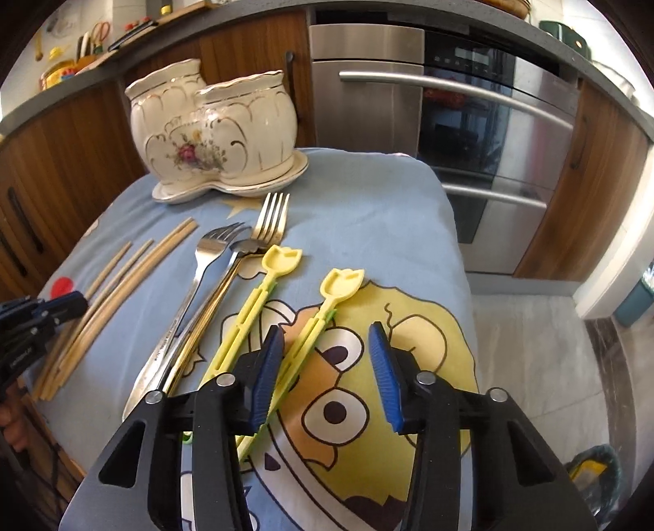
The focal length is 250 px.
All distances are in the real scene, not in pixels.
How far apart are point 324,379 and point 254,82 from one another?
207 millimetres

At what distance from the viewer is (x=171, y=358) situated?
0.115 m

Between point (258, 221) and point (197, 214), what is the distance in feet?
0.254

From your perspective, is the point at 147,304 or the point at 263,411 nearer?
the point at 263,411

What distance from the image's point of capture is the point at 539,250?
0.551 metres

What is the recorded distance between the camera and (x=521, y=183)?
433 mm

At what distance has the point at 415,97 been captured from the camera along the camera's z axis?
1.188ft

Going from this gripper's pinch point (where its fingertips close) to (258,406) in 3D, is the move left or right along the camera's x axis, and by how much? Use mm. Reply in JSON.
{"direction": "left", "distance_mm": 22}

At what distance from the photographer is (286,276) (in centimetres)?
16.0

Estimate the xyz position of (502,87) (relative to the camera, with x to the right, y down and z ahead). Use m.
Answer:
(0.334, -0.349, 0.295)

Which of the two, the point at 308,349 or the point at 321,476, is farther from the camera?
the point at 308,349

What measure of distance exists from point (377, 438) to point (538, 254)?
782 mm

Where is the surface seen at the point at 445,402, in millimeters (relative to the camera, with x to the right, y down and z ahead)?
(36, 41, 63)

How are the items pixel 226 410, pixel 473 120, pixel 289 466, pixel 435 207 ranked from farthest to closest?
pixel 473 120 → pixel 435 207 → pixel 289 466 → pixel 226 410

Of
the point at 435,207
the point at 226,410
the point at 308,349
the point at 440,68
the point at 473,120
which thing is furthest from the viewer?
the point at 473,120

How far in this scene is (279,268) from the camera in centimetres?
16.2

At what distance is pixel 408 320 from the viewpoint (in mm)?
131

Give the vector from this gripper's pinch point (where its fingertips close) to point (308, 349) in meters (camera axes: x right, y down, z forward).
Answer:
(-0.010, 0.003, -0.009)

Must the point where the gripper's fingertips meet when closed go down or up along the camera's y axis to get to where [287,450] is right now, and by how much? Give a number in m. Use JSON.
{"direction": "down", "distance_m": 0.042}

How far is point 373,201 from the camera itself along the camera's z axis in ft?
0.700

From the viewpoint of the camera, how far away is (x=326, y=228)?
0.627 ft

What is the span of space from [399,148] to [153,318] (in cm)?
48.7

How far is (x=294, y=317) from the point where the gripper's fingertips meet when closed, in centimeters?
2.4

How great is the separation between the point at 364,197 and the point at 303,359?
15.6 cm

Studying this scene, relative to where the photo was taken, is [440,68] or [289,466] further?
[440,68]

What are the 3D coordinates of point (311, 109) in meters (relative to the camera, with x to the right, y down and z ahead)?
(-0.030, -0.303, 0.406)
